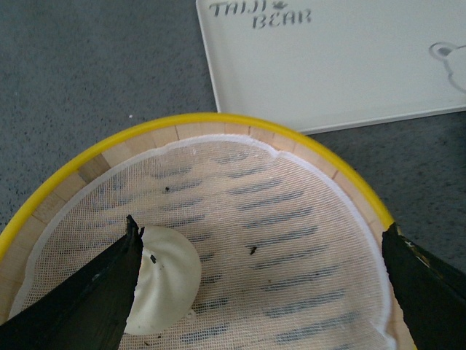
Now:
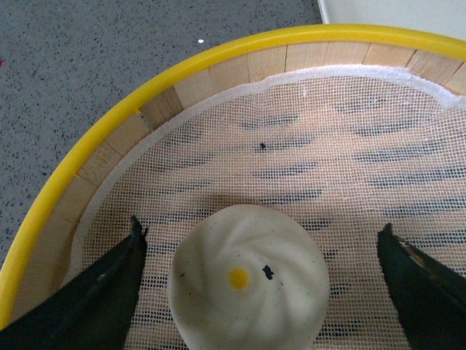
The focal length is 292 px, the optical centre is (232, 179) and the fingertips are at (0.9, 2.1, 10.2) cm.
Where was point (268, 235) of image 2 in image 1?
[160, 240]
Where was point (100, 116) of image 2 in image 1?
[50, 175]
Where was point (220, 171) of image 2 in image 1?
[137, 208]
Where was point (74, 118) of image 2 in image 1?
[27, 178]
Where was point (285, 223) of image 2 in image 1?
[170, 233]
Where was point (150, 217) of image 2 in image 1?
[86, 244]
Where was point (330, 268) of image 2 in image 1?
[209, 264]
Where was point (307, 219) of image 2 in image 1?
[195, 234]
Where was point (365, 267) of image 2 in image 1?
[231, 261]
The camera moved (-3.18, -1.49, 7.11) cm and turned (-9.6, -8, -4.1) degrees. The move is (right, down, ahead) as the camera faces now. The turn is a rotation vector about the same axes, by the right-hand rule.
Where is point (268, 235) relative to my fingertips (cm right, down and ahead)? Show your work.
Match in image 1: (160, 240)
Lens distortion: small
Corrected for the turn = (160, 240) rotated by (9.6, 8, 4.1) degrees = (201, 186)
Disparity in x = 201 − 268 = -67 px
Pixels from centre = 201 − 232 = -31 px
Depth = (focal length × move right − pixels from centre × move ahead) / disparity = (292 × (-3.18) − (-31) × 7.11) / (-67) = (-928.56 − (-220.41)) / (-67) = -708.15 / (-67) = 10.6 cm
Right of the camera = (x − centre x) × depth / focal length = (268 − 232) × 10.6 / 292 = 1.3 cm
Down from the camera = (y − centre y) × depth / focal length = (235 − 179) × 10.6 / 292 = 2.0 cm
From the fingertips = (right, down, depth) − fingertips = (1.3, 2.0, 10.6) − (0.9, 2.1, 10.2) = (0.4, -0.1, 0.4) cm
Would the fingertips close on that exact spot? yes
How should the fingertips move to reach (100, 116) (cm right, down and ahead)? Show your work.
Match in image 1: (50, 175)
Lens distortion: small
Corrected for the turn = (50, 175) rotated by (9.6, 8, 4.1) degrees = (102, 117)
Disparity in x = 102 − 100 = 2 px, too small to triangulate
Estimated depth ≈ 19.4 cm
Right of the camera = (x − centre x) × depth / focal length = (100 − 232) × 19.4 / 292 = -8.8 cm
Down from the camera = (y − centre y) × depth / focal length = (116 − 179) × 19.4 / 292 = -4.2 cm
From the fingertips = (right, down, depth) − fingertips = (-8.8, -4.2, 19.4) − (0.9, 2.1, 10.2) = (-9.7, -6.3, 9.2) cm
Would the fingertips close on that exact spot? no
